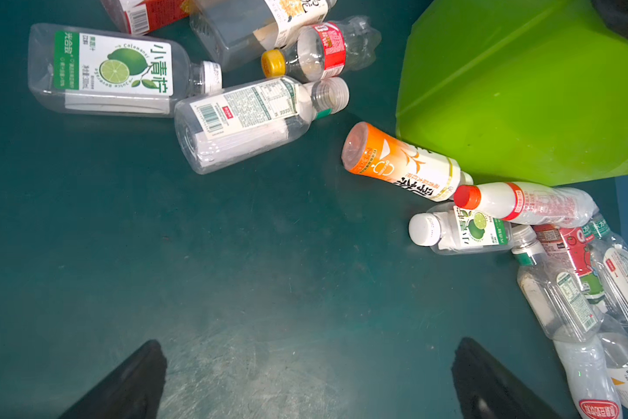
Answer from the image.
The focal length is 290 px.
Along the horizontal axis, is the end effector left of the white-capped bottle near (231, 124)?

Nope.

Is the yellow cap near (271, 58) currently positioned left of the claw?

Yep.

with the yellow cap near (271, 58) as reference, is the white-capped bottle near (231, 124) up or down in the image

down

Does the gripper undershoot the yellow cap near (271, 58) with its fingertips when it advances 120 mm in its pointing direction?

Yep.

